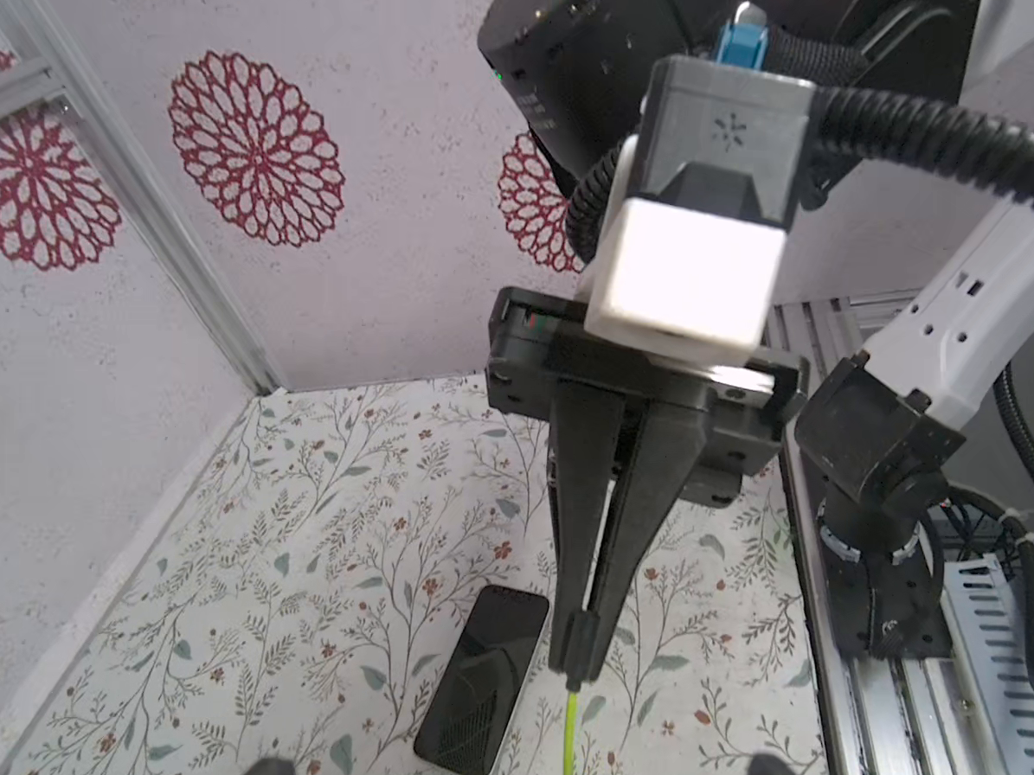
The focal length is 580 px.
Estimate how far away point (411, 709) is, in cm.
47.4
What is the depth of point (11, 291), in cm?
59.9
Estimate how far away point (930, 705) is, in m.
0.381
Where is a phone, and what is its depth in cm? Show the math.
Position in the image: (460, 736)
Endpoints: (446, 665), (519, 692)
Size in the image = sqrt((519 - 446)^2 + (692 - 665)^2) = 78 px
True size ≈ 6.5 cm
Depth = focal length * true size / size in the image = 580 * 6.5 / 78 = 48.3 cm
